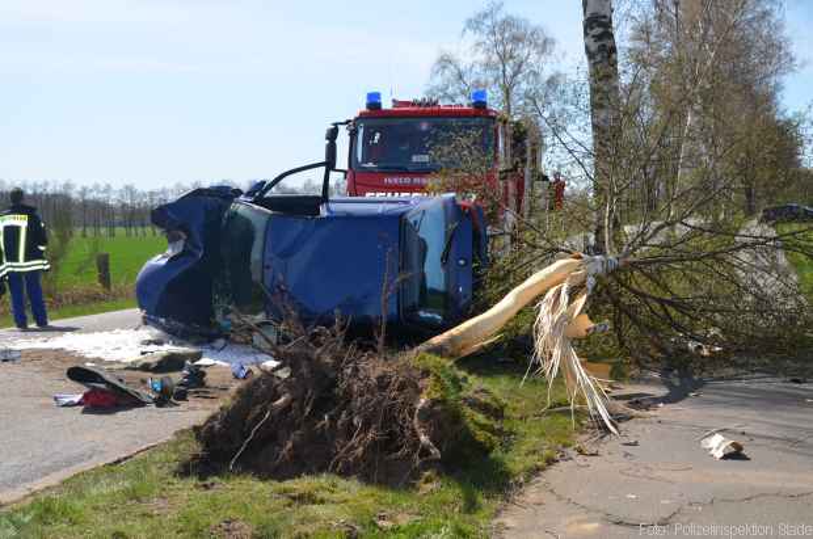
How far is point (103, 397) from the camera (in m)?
6.910
